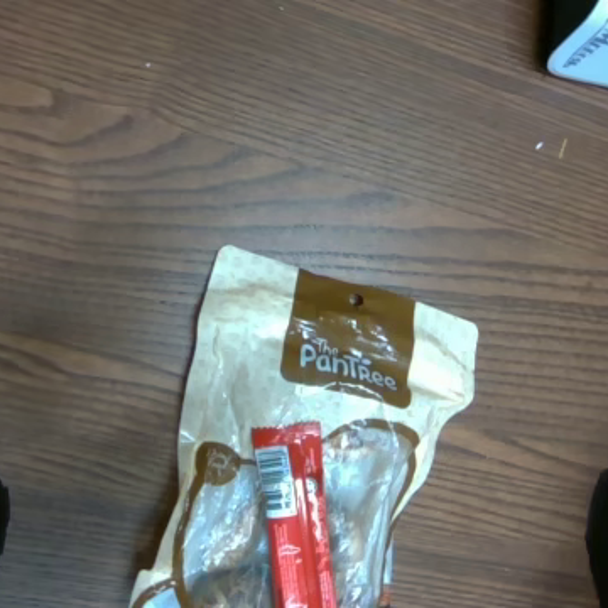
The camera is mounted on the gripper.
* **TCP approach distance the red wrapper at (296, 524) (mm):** 117
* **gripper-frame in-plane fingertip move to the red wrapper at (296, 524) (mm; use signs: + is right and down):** 3, 135
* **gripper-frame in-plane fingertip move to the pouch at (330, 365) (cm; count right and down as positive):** 2, 7
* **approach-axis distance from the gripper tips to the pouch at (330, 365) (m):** 0.16
